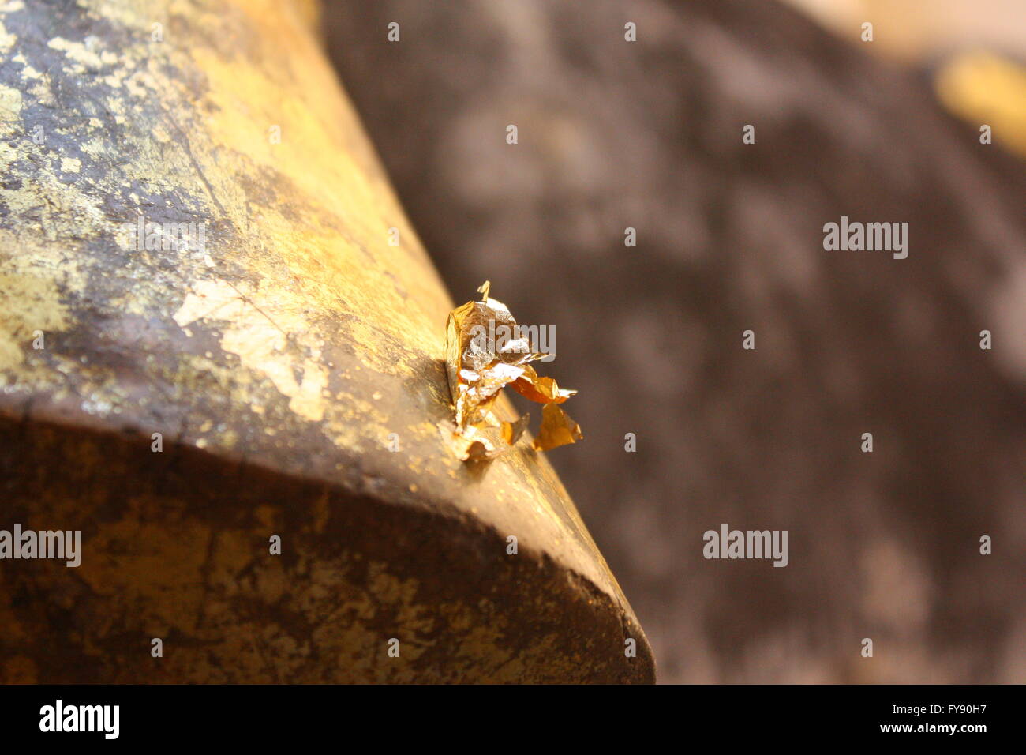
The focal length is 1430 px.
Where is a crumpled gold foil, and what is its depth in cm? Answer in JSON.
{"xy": [492, 377], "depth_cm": 20.2}
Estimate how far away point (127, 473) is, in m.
0.173
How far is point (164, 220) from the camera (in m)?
0.196
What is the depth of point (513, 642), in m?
0.192
